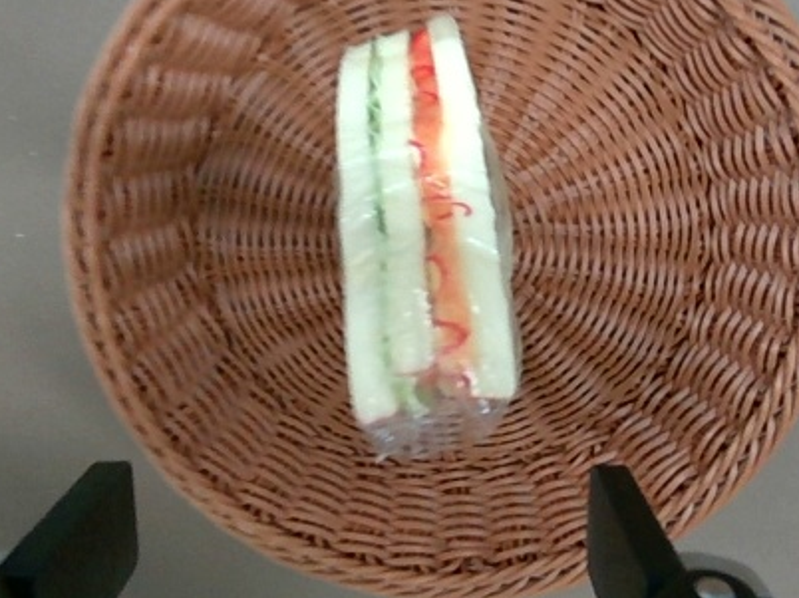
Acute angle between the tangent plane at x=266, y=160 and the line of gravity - 80°
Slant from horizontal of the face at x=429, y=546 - 55°
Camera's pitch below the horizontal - 73°
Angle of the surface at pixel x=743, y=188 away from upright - 27°
